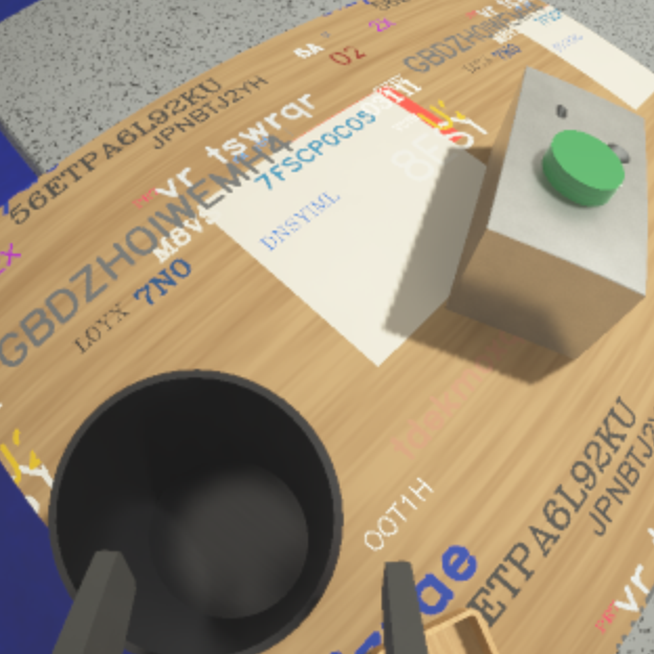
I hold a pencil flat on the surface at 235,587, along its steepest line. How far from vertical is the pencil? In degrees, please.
90
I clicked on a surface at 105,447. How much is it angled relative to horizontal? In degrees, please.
89
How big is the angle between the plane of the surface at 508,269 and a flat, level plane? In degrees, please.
90
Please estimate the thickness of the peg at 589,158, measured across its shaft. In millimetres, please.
37
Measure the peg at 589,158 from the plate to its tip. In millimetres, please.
12
